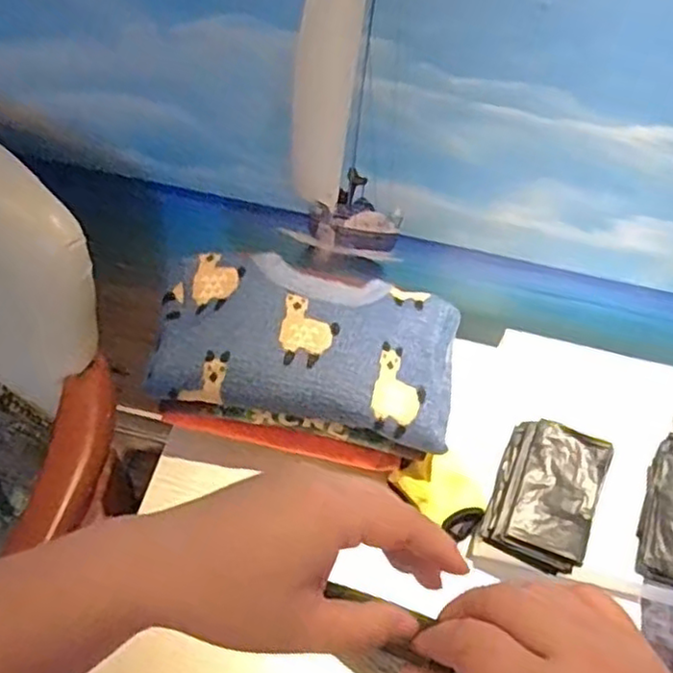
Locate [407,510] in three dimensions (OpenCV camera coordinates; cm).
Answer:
(3.2, 7.9, 30.1)

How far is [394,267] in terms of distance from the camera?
912 mm

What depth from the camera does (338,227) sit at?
891 mm

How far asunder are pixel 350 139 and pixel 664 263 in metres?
0.408

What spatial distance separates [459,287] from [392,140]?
23.9 centimetres

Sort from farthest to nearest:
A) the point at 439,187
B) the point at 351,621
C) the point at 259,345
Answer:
the point at 439,187 → the point at 259,345 → the point at 351,621

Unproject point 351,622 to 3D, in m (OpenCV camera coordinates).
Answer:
(0.007, 0.126, 0.294)

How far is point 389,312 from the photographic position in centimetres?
76.9

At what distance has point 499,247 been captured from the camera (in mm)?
853

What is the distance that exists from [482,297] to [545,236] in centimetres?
12.6

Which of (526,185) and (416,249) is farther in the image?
(416,249)

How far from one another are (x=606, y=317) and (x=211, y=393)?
1.704ft

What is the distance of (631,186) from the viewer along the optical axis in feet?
2.358

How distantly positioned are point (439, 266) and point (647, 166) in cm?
28.7

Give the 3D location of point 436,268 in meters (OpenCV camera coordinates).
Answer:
(0.134, -0.091, 0.901)

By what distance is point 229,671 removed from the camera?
719mm

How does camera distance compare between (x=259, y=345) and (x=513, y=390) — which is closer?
(x=259, y=345)

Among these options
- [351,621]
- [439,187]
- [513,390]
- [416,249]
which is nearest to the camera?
[351,621]

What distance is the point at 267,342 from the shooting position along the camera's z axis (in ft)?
2.361

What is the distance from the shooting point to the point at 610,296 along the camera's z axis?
869 millimetres

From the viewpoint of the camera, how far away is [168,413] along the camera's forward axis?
0.777 m

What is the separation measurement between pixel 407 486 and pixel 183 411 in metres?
0.274

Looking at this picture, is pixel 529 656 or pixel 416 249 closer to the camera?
pixel 529 656
